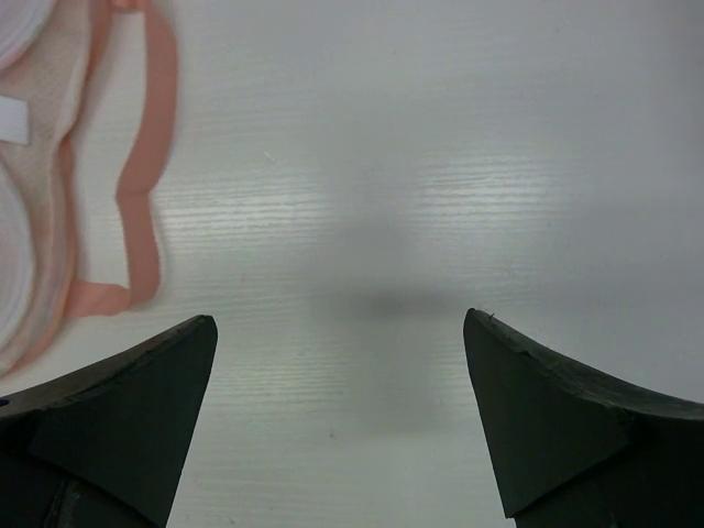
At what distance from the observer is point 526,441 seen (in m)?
0.098

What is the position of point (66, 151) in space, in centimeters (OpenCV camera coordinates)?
(-16.1, -6.5, 24.1)

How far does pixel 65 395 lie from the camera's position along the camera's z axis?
3.17 inches

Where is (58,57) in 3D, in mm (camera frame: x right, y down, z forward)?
(-163, -115, 236)

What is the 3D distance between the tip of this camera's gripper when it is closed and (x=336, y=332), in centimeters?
8.8

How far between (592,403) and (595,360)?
0.177 m

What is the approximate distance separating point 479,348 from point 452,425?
11.7 centimetres

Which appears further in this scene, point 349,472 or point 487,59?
point 349,472

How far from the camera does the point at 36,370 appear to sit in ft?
0.824

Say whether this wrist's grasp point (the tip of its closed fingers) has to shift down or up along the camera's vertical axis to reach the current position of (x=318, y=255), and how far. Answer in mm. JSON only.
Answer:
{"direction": "up", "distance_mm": 25}

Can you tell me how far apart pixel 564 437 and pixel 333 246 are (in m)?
0.166

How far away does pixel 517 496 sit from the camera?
0.103 m

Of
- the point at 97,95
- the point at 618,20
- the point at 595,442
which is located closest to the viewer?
the point at 595,442

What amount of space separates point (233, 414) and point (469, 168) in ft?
0.607

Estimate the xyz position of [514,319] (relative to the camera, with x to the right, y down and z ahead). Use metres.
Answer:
(0.084, 0.027, 0.227)

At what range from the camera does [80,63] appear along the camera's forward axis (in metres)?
0.236

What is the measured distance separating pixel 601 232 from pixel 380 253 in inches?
4.46

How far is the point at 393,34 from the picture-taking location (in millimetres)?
221

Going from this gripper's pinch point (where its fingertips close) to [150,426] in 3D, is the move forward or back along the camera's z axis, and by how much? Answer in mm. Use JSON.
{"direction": "back", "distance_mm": 47}

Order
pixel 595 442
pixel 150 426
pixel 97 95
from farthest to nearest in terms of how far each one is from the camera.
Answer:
pixel 97 95, pixel 150 426, pixel 595 442

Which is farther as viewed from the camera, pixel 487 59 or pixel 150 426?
pixel 487 59

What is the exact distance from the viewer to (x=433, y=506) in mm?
238

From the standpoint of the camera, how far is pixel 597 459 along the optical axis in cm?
6.9

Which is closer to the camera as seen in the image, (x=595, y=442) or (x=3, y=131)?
(x=595, y=442)

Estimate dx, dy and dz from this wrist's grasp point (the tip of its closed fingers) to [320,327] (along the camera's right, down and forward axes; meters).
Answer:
(-0.013, 0.013, 0.087)

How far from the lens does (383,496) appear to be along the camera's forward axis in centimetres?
24.0

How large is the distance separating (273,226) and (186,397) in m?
0.125
